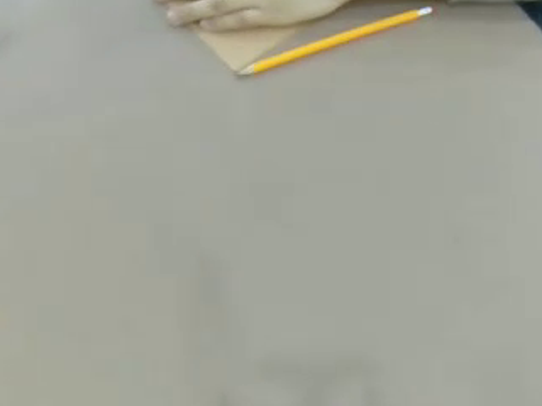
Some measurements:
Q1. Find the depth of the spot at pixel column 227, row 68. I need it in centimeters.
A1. Around 50.1 cm.

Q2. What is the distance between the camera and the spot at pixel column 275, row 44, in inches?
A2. Estimated at 20.0 in.

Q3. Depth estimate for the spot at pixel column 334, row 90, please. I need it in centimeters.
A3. Somewhere near 49.2 cm.

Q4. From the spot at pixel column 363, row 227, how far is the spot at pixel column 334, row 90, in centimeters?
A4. Around 11.7 cm, point to point.

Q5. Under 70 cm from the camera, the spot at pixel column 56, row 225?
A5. Yes

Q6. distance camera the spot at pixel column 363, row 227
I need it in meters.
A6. Around 0.454 m.

